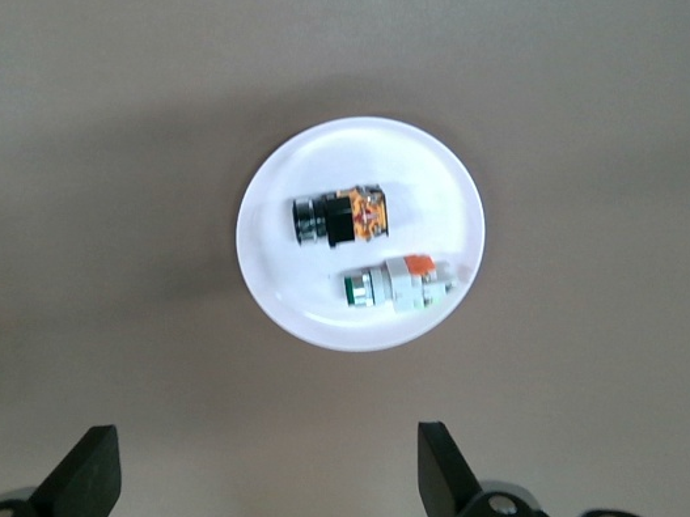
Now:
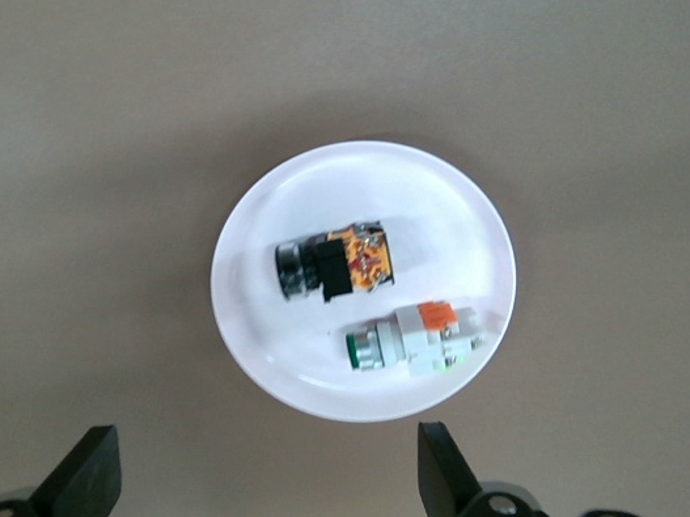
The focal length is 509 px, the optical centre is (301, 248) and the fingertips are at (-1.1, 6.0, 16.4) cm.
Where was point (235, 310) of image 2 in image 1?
[253, 252]
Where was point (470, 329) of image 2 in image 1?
[445, 276]
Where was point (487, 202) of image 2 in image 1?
[468, 176]
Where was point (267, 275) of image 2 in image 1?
[283, 223]
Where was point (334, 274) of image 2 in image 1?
[340, 225]
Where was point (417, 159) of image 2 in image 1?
[413, 135]
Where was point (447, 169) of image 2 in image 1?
[437, 146]
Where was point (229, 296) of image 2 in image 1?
[250, 239]
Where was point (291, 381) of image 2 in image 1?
[295, 315]
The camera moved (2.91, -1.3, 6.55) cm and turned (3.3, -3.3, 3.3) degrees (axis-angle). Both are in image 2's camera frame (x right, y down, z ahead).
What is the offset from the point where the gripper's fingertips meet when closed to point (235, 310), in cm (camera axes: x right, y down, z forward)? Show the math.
Match in image 1: (253, 252)
Lens distortion: small
Without the rotation = (253, 252) rotated by (-3.3, 3.3, -3.3) degrees = (284, 283)
Disparity in x = 284 - 235 = 49 px
Pixels from centre = 284 - 301 = -17 px
Depth = (focal length * move right - pixels from centre * move ahead) / disparity = (509 * 2.91 - (-17) * 6.55) / 49 = (1481.19 - (-111.35)) / 49 = 1592.54 / 49 = 32.5 cm
Right of the camera = (x - centre x) * depth / focal length = (235 - 301) * 32.5 / 509 = -4.2 cm
Down from the camera = (y - centre y) * depth / focal length = (310 - 248) * 32.5 / 509 = 4.0 cm
Offset = (right, down, depth) - fingertips = (-4.2, 4.0, 32.5) - (-1.1, 6.0, 16.4) = (-3.1, -2.0, 16.1) cm
Is that point where the fingertips would close? no
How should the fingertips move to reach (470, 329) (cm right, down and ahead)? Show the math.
Match in image 1: (445, 276)
Lens distortion: small
Without the rotation = (445, 276) rotated by (-3.3, 3.3, -3.3) degrees = (480, 297)
Disparity in y = 297 - 329 = -32 px
Pixels from centre = 297 - 248 = 49 px
Depth = (focal length * move down - pixels from centre * move ahead) / disparity = (509 * (-1.3) - 49 * 6.55) / (-32) = (-661.7 - 320.95) / (-32) = -982.65 / (-32) = 30.7 cm
Right of the camera = (x - centre x) * depth / focal length = (470 - 301) * 30.7 / 509 = 10.2 cm
Down from the camera = (y - centre y) * depth / focal length = (329 - 248) * 30.7 / 509 = 4.9 cm
Offset = (right, down, depth) - fingertips = (10.2, 4.9, 30.7) - (-1.1, 6.0, 16.4) = (11.3, -1.1, 14.3) cm
Is that point where the fingertips would close? no
